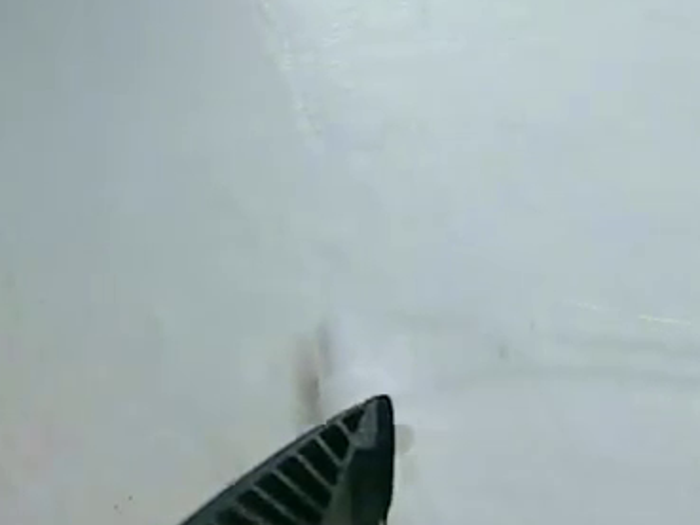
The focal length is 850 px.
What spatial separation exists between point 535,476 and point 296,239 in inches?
4.47

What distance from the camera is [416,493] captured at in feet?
0.730

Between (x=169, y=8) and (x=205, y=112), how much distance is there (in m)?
0.074

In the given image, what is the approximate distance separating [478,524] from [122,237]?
153 millimetres

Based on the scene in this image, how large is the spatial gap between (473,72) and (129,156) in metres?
0.133

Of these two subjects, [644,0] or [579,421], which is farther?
[644,0]

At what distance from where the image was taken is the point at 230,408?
0.246m

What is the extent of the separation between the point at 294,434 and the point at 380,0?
0.216m

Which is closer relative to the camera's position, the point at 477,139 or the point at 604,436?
the point at 604,436

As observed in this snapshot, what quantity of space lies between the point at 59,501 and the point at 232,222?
0.344 ft

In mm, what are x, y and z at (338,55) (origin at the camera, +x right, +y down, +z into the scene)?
(-4, -83, 354)

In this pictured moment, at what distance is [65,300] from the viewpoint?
278 millimetres

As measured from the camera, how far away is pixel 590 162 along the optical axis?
0.300m

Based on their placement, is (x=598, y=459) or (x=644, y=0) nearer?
(x=598, y=459)

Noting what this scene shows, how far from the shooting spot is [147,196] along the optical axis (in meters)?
0.307

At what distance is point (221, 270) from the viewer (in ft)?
0.923

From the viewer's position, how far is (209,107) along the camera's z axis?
338 millimetres

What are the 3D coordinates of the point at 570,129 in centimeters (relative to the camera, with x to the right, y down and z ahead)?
(8.2, -5.0, 31.3)

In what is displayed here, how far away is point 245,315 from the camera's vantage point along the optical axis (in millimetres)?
267

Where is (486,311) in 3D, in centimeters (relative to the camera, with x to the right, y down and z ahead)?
(4.2, 1.5, 26.0)

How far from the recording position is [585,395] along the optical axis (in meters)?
0.236
